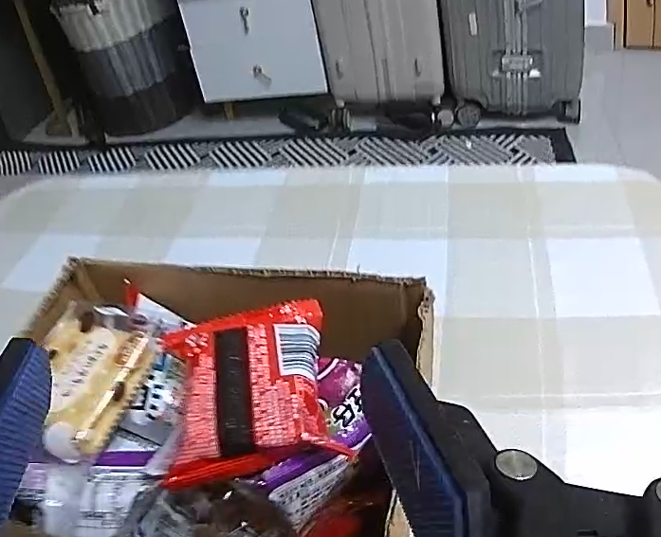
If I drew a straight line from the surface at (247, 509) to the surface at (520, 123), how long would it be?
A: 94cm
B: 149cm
B: 149cm
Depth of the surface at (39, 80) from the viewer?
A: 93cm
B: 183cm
B: 183cm
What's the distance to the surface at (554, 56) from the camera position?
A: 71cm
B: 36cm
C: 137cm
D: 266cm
C: 137cm
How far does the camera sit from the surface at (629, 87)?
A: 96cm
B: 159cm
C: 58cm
B: 159cm
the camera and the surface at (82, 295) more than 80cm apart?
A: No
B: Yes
A: No
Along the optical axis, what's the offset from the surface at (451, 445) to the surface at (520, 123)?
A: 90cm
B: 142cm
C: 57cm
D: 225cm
B: 142cm
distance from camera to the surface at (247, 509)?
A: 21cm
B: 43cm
A: 21cm
